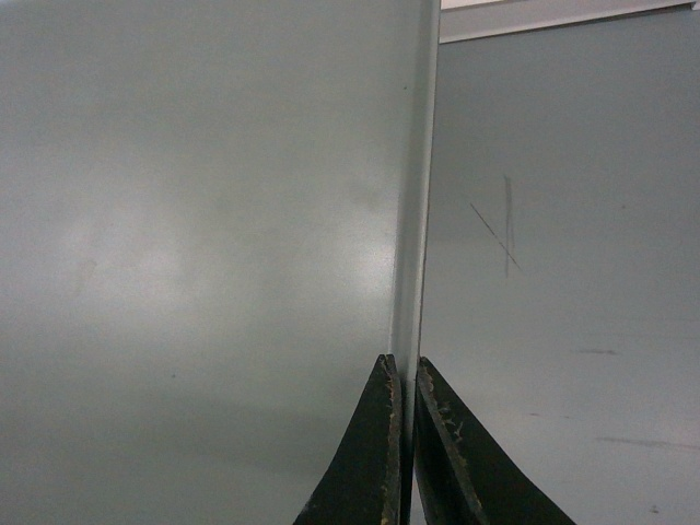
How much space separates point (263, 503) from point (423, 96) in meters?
0.118

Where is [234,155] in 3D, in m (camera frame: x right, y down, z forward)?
(-0.039, -0.036, 0.138)

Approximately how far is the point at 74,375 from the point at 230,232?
0.062 metres

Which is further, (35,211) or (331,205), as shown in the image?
(35,211)

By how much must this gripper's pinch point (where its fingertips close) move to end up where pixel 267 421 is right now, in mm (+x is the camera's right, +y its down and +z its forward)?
(-32, 16, 11)

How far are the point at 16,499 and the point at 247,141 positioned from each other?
0.126 m

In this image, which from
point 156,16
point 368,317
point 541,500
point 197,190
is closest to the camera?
point 541,500

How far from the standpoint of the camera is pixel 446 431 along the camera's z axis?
0.241 ft

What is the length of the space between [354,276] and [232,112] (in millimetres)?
73

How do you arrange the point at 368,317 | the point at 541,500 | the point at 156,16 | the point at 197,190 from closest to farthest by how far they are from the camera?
1. the point at 541,500
2. the point at 368,317
3. the point at 197,190
4. the point at 156,16

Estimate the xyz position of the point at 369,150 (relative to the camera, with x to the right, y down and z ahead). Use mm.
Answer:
(3, -35, 127)

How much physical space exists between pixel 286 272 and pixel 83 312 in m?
0.065

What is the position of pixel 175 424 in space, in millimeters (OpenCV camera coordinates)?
(-49, 42, 117)

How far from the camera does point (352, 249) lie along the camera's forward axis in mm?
118

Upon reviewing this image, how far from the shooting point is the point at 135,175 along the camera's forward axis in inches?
5.69

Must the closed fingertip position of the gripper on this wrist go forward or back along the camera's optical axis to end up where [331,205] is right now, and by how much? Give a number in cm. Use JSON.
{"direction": "forward", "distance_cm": 2.2}

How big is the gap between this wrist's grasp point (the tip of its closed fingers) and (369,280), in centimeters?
2.5

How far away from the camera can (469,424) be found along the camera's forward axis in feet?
0.246

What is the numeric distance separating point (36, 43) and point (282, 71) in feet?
0.392

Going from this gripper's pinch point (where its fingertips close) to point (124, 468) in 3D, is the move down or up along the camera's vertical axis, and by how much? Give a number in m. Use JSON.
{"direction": "down", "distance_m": 0.032}

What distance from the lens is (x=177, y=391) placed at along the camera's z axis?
11.8 cm

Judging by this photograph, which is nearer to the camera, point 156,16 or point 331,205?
point 331,205

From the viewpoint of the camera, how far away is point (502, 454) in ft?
0.227

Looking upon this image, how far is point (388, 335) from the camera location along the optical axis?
11.0cm

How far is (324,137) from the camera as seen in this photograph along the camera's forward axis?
0.132m

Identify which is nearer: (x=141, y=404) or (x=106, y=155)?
(x=141, y=404)

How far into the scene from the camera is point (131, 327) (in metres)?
0.126
